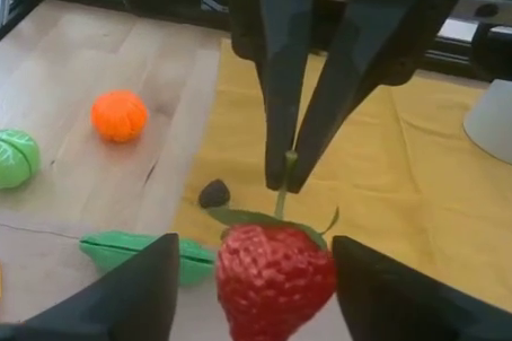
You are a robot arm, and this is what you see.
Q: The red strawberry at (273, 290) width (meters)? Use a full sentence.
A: Measured across, the red strawberry at (273, 290) comes to 0.028 meters.
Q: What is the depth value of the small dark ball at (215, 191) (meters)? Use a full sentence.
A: Relative to the camera, the small dark ball at (215, 191) sits at a depth of 0.312 meters.
